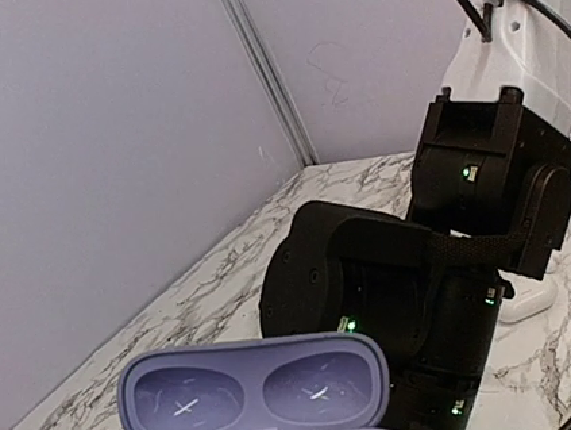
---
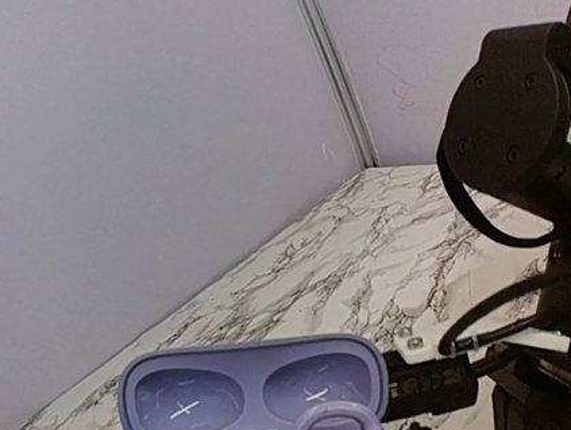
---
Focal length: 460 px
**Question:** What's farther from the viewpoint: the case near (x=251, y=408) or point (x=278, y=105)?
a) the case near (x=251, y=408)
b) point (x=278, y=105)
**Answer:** b

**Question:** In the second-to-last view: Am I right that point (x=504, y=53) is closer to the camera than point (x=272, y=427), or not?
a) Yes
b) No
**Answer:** b

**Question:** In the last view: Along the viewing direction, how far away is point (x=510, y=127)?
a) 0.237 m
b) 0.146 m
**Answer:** b

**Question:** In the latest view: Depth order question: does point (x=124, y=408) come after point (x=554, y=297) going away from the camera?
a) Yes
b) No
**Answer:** b

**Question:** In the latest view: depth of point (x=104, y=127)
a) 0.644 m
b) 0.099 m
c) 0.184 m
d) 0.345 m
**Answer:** a

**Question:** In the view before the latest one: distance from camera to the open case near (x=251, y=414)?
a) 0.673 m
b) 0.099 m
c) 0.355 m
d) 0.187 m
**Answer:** b

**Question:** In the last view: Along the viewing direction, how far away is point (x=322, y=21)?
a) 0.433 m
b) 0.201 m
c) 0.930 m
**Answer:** c

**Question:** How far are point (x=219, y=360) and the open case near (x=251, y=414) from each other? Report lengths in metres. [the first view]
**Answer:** 0.015 m

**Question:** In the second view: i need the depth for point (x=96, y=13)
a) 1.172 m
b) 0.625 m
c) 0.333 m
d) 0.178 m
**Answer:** b

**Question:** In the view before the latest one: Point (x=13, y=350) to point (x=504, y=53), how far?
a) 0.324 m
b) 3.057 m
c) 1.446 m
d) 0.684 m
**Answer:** d

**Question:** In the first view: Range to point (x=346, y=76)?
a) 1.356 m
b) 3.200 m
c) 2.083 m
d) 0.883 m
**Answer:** d

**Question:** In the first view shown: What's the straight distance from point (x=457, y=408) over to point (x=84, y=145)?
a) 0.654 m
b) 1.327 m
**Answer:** a

